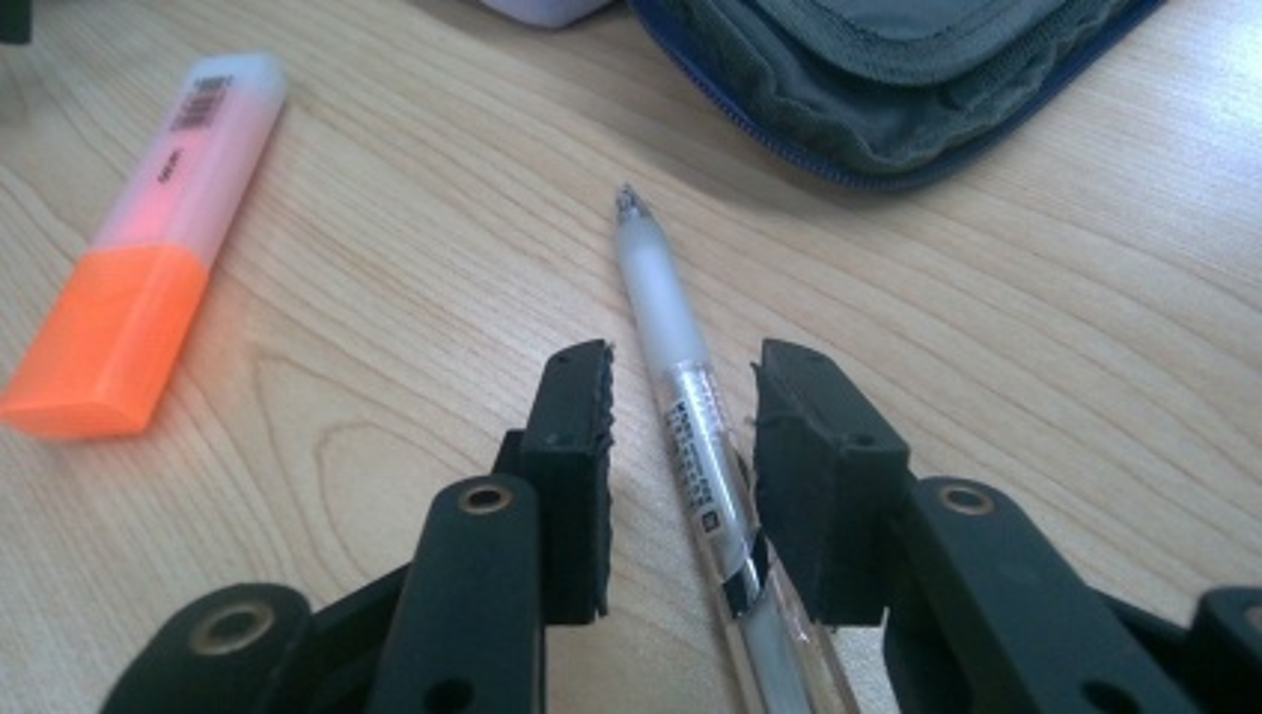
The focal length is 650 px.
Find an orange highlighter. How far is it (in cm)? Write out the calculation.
Position in the image: (147, 248)
Endpoints: (105, 220), (207, 281)
Span in the image = sqrt((207 - 105)^2 + (281 - 220)^2) = 119 px
True span: about 2.6 cm
Depth = focal length * true span / span in the image = 650 * 2.6 / 119 = 14.2 cm
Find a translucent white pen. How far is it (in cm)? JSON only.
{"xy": [686, 394], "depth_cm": 11.4}
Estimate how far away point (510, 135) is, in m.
0.173
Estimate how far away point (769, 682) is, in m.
0.091
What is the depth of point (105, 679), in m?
0.103
